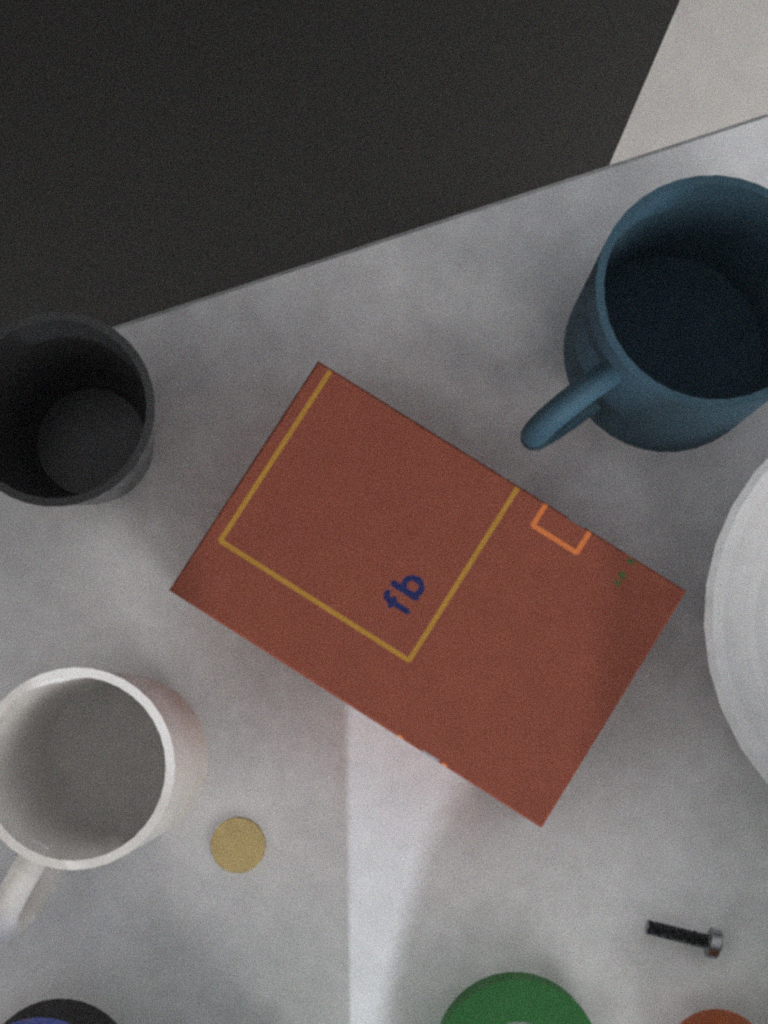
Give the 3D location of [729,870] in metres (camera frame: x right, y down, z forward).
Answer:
(0.135, 0.140, 0.643)

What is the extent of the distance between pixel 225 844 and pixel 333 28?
20.44 inches

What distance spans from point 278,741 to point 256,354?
15.6 centimetres

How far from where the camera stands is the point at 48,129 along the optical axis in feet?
3.16

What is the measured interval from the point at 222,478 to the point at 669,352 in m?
0.19

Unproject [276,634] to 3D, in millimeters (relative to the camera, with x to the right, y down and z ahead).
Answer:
(-39, 44, 590)

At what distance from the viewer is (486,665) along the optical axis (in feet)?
1.93

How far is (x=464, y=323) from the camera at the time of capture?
669mm

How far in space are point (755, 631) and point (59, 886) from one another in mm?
288

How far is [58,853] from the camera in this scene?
551 millimetres

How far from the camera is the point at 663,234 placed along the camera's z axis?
0.64 m

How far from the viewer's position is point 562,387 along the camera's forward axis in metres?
0.67

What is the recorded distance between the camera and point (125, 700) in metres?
0.65

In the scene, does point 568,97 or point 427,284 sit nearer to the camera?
point 427,284

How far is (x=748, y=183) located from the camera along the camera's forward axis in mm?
575

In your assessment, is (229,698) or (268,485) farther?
(229,698)

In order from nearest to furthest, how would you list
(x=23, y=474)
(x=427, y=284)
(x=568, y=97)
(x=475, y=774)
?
(x=475, y=774) → (x=23, y=474) → (x=427, y=284) → (x=568, y=97)

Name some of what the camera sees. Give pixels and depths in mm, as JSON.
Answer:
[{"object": "cup", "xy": [72, 411], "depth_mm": 660}, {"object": "mug", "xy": [89, 777], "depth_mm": 642}]
